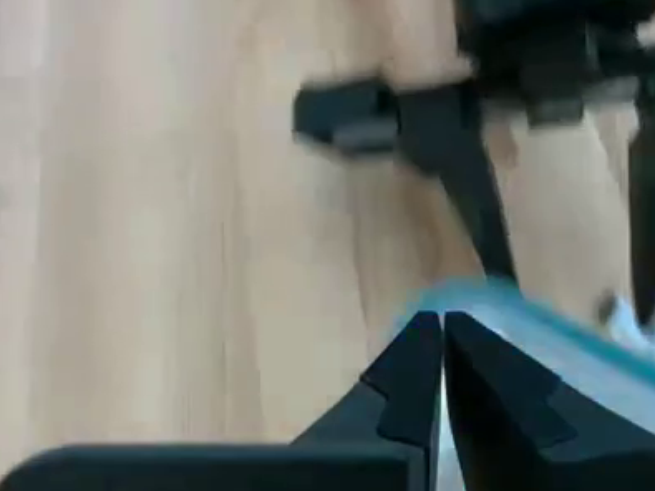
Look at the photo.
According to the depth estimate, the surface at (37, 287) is 0.230 meters from the camera.
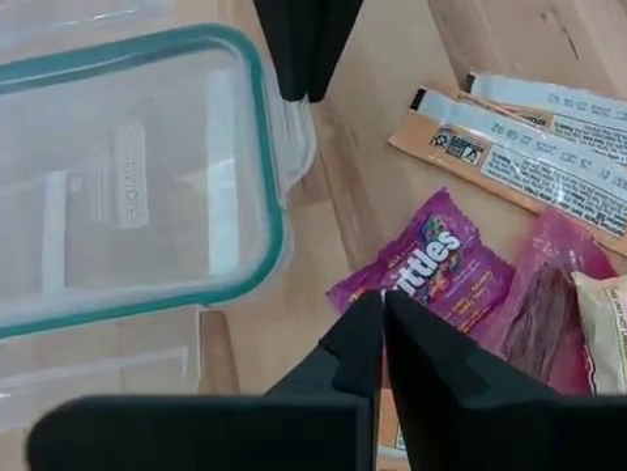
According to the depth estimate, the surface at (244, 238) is 0.221 meters from the camera.
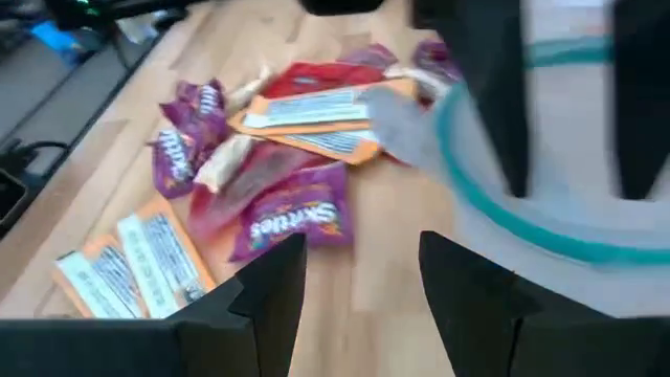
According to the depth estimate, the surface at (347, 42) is 0.380 meters from the camera.
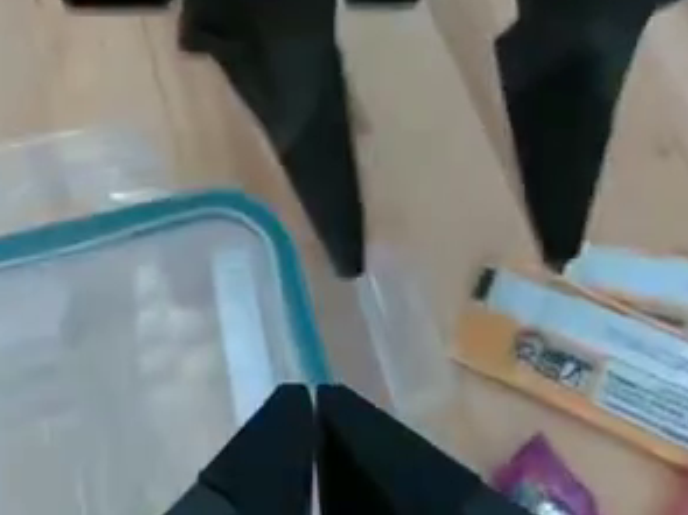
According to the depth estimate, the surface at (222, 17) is 0.186 meters from the camera.
